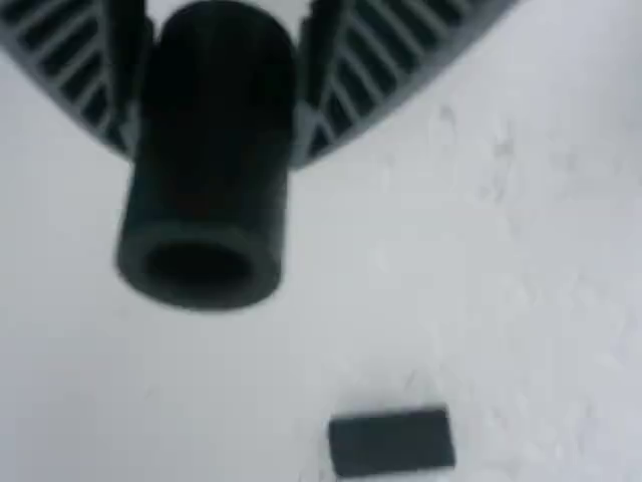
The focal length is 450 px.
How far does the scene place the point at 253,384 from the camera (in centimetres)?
25.7

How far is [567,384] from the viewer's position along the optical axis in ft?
0.885

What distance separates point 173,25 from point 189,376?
0.224 metres

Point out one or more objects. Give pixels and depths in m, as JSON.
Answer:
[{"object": "black sleeve", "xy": [206, 171], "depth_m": 0.058}]

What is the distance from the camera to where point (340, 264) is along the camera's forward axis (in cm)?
27.0

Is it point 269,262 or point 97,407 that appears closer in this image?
point 269,262

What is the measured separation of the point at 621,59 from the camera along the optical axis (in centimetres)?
30.0

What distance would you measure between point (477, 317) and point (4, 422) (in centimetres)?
27.3

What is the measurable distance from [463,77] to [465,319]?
153mm

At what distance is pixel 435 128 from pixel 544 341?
0.146 meters

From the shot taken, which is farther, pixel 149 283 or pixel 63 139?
pixel 63 139

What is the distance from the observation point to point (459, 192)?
11.08 inches

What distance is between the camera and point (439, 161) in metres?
0.283

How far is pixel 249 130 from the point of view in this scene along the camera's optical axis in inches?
2.43

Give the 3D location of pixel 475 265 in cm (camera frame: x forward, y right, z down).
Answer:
(27.6, 8.8, 1.5)

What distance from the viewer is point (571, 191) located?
0.935 feet

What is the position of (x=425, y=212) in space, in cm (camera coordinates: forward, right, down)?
(27.8, 5.8, -1.8)
